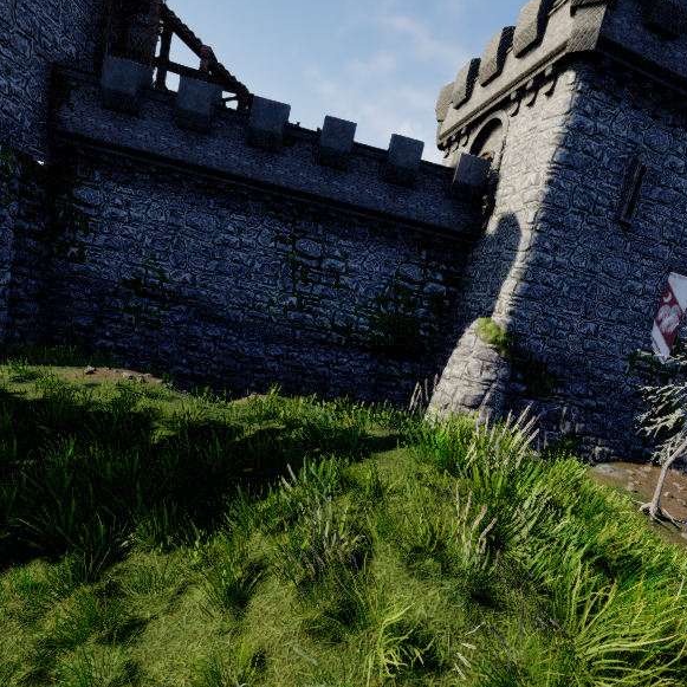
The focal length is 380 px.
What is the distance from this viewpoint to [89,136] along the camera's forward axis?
16.0 meters

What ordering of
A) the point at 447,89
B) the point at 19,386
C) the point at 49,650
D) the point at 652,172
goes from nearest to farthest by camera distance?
the point at 49,650 < the point at 19,386 < the point at 652,172 < the point at 447,89

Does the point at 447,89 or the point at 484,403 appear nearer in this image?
the point at 484,403

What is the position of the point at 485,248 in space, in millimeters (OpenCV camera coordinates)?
(6250, -4160, 16931)

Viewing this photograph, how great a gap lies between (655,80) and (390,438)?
1675 centimetres

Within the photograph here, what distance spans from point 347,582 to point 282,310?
14788mm

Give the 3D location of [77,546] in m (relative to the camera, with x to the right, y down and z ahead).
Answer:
(-3.76, 2.87, 5.21)

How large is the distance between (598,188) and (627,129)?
234cm

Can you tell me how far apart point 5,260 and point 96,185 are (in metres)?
5.26

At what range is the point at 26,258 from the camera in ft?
50.7

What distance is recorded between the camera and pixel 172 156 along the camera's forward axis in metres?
16.3

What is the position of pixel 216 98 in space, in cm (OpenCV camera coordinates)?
(-538, -1035, 1629)

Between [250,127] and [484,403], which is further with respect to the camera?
[250,127]

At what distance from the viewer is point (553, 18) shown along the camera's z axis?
14.8m

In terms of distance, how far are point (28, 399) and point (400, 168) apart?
1558 centimetres

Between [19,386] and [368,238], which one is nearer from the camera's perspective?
[19,386]

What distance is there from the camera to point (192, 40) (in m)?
17.6

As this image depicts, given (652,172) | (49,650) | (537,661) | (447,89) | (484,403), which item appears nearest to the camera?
(537,661)

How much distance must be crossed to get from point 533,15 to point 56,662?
2245cm

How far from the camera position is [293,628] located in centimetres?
413

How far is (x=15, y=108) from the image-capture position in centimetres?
1448

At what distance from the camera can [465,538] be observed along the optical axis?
436cm

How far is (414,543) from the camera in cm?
456
